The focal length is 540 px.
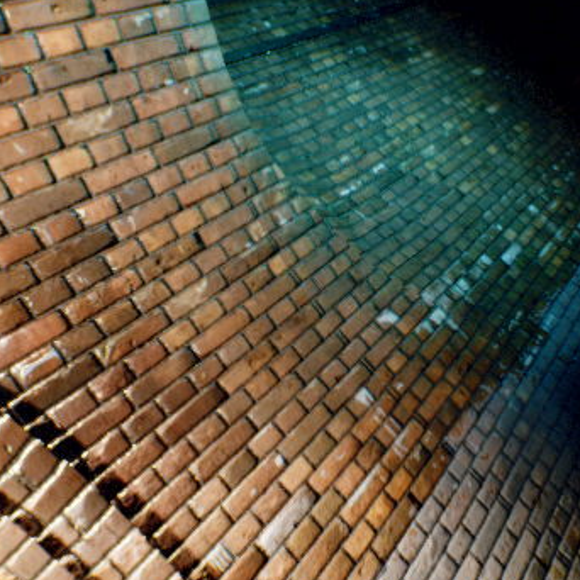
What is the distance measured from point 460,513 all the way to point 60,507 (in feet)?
5.32

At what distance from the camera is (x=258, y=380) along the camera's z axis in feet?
7.72

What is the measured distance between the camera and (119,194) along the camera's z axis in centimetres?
220

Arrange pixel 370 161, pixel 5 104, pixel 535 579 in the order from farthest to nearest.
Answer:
pixel 370 161 > pixel 535 579 > pixel 5 104

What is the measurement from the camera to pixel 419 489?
93.0 inches

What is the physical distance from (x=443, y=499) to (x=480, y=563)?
0.31 m

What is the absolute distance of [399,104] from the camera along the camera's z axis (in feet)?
13.5

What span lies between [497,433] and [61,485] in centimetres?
198

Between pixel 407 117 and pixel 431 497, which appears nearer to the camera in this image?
pixel 431 497

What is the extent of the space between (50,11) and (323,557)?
2.18 m

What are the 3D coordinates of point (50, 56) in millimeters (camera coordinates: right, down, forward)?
(-793, -789, 2011)

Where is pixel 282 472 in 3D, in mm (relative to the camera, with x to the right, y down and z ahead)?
(-16, 744, 2208)

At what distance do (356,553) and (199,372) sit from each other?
0.97 metres

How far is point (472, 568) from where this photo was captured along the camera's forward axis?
7.32 ft

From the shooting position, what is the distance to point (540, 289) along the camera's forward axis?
341cm

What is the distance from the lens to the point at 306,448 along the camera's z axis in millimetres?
2292

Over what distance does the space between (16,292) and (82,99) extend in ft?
2.39

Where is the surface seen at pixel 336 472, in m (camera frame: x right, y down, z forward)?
(0.21, 0.78, 2.29)

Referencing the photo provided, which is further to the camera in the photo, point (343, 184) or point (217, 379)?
point (343, 184)

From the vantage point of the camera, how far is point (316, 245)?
2757 millimetres

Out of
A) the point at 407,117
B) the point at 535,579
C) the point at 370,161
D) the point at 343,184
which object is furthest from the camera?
the point at 407,117

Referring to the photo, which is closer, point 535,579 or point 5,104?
point 5,104

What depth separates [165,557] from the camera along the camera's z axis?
1.84m
